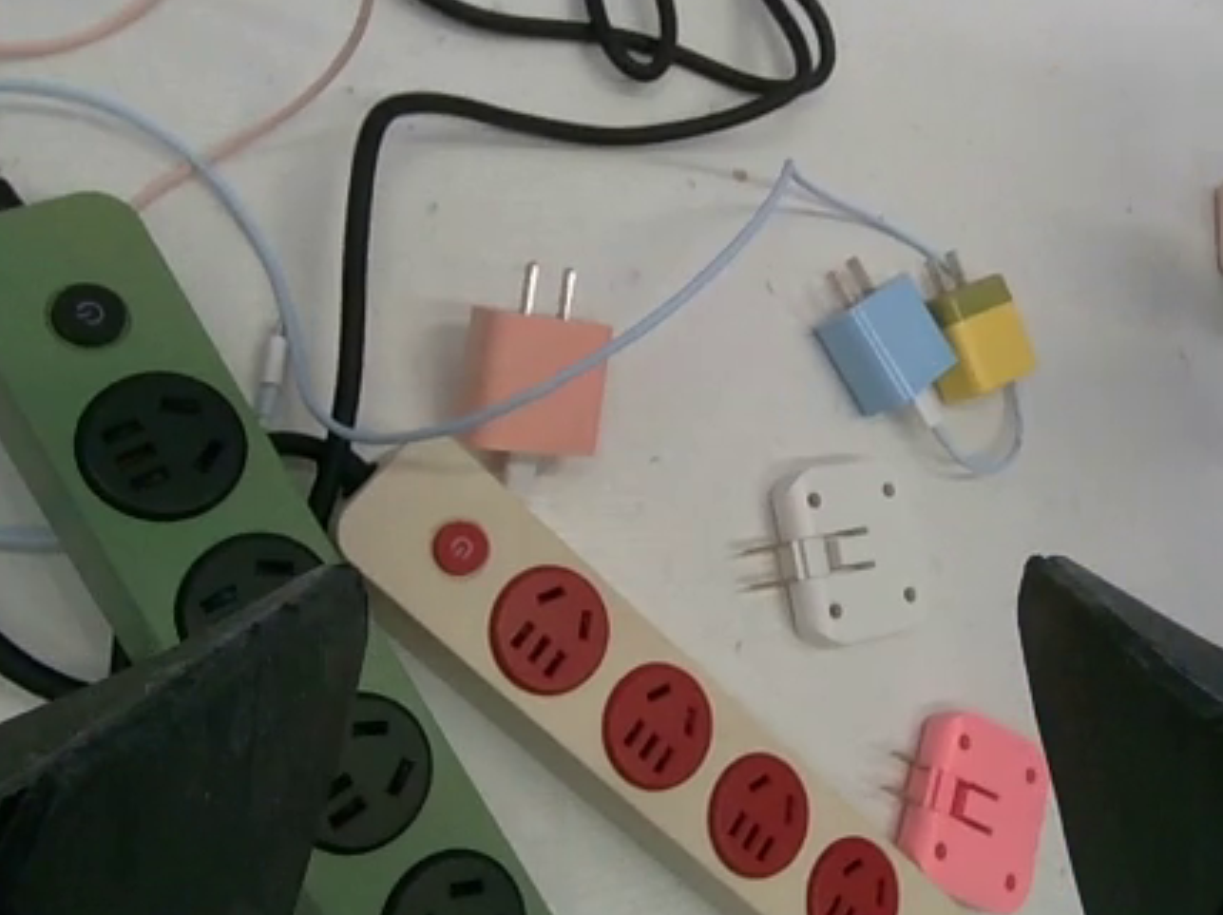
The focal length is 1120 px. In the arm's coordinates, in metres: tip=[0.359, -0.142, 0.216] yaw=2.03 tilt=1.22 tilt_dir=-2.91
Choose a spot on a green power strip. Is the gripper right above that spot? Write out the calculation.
Green power strip: at (64, 317)
Where the gripper would land: (340, 667)
Gap right in the picture ≈ -0.081 m
Gap up in the picture ≈ 0.073 m
Picture right, in the arm's axes = (cos(yaw), sin(yaw)) = (cos(2.03), sin(2.03)) = (-0.443, 0.896)
Picture up, in the arm's axes = (-sin(yaw), cos(yaw)) = (-0.896, -0.443)
Move = gap right × picture right + gap up × picture up = -0.081 × (-0.443, 0.896) + 0.073 × (-0.896, -0.443) = (-0.030, -0.105) m
Goal = tip + move = (0.359, -0.142) + (-0.030, -0.105) = (0.329, -0.247) m
Distance to move = √((-0.030)² + (-0.105)²) = 0.109 m
Lined up (within 0.02 m)? 0.109 ≥ 0.02, so no
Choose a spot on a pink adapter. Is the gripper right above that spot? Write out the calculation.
Pink adapter: at (976, 793)
Where the gripper would land: (340, 667)
Gap right in the picture ≈ 0.227 m
Gap up in the picture ≈ -0.037 m
Picture right, in the arm's axes = (cos(yaw), sin(yaw)) = (cos(2.03), sin(2.03)) = (-0.443, 0.896)
Picture up, in the arm's axes = (-sin(yaw), cos(yaw)) = (-0.896, -0.443)
Move = gap right × picture right + gap up × picture up = 0.227 × (-0.443, 0.896) + (-0.037) × (-0.896, -0.443) = (-0.067, 0.220) m
Goal = tip + move = (0.359, -0.142) + (-0.067, 0.220) = (0.292, 0.078) m
Distance to move = √((-0.067)² + 0.220²) = 0.230 m
Lined up (within 0.02 m)? 0.230 ≥ 0.02, so no
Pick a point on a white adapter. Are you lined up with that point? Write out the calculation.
White adapter: at (848, 568)
Where the gripper would land: (340, 667)
Gap right in the picture ≈ 0.172 m
Gap up in the picture ≈ 0.042 m
Picture right, in the arm's axes = (cos(yaw), sin(yaw)) = (cos(2.03), sin(2.03)) = (-0.443, 0.896)
Picture up, in the arm's axes = (-sin(yaw), cos(yaw)) = (-0.896, -0.443)
Move = gap right × picture right + gap up × picture up = 0.172 × (-0.443, 0.896) + 0.042 × (-0.896, -0.443) = (-0.114, 0.136) m
Goal = tip + move = (0.359, -0.142) + (-0.114, 0.136) = (0.245, -0.006) m
Distance to move = √((-0.114)² + 0.136²) = 0.177 m
Lined up (within 0.02 m)? 0.177 ≥ 0.02, so no
